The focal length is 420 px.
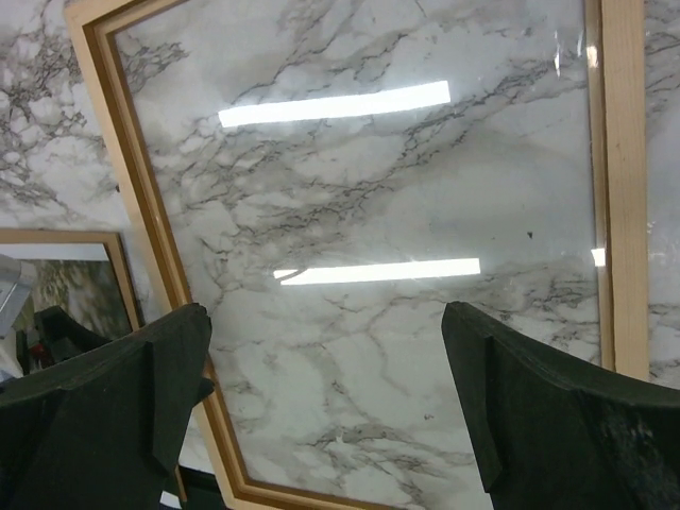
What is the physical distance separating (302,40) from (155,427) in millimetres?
226

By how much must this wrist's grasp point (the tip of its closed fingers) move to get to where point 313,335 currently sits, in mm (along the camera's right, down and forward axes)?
(-16, 39, 164)

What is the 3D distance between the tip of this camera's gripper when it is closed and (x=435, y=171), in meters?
0.130

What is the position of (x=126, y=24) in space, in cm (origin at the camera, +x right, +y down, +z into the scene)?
(-15.4, -16.6, 29.4)

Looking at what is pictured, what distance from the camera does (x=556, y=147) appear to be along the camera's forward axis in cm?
21.4

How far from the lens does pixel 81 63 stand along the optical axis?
0.310m

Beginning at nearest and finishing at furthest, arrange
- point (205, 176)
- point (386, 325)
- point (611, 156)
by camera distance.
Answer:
point (611, 156), point (386, 325), point (205, 176)

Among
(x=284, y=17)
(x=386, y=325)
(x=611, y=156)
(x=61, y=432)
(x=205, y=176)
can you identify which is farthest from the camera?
(x=205, y=176)

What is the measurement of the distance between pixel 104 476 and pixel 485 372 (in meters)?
0.090

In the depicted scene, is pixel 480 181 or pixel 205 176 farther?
pixel 205 176

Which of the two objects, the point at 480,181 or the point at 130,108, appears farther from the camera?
the point at 130,108

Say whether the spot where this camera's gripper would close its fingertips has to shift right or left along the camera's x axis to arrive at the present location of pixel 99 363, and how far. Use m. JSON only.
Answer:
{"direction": "left", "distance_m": 0.047}

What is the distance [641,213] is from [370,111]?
0.153 metres

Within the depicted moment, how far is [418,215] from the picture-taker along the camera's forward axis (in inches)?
9.99

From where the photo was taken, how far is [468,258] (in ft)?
0.819

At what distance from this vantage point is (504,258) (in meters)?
0.242

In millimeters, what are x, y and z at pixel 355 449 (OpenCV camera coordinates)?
(10, 154, 333)

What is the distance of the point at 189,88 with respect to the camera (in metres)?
0.290

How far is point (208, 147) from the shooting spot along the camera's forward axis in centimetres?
29.8

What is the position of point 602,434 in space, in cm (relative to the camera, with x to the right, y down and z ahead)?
(3.8, 2.6, 6.0)

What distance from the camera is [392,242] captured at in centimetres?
26.6

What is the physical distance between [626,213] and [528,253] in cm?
5.1

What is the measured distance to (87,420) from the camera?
0.256ft

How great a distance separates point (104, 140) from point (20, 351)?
0.165m

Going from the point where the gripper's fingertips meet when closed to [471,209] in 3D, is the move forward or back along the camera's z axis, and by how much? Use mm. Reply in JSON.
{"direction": "forward", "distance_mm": 91}

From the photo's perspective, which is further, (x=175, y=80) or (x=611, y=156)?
(x=175, y=80)

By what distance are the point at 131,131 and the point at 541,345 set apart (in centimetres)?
32.5
